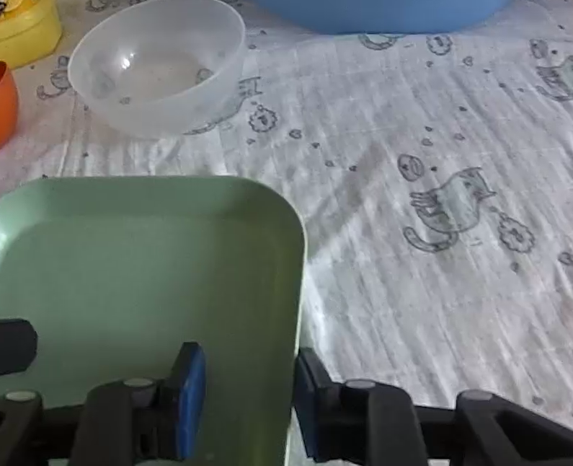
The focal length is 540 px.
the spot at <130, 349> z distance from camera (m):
0.17
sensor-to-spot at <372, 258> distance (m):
0.20
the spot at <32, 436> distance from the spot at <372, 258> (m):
0.15
